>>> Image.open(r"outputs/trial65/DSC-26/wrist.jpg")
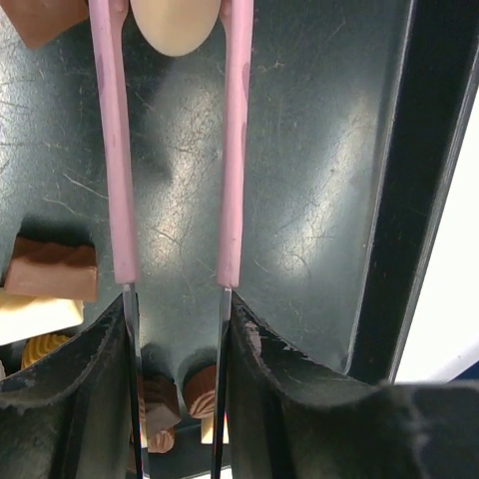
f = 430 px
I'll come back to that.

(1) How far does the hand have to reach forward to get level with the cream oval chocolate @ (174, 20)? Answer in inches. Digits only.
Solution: 1.8
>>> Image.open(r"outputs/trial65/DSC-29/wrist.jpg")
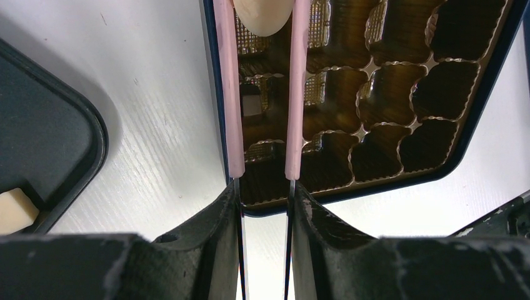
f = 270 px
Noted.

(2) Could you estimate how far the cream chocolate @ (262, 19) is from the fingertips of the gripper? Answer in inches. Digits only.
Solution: 3.3
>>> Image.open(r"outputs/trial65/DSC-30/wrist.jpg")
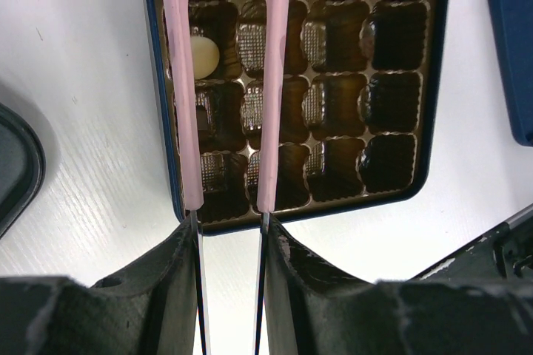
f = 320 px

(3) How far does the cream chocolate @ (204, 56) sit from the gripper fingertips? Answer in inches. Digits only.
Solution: 4.5
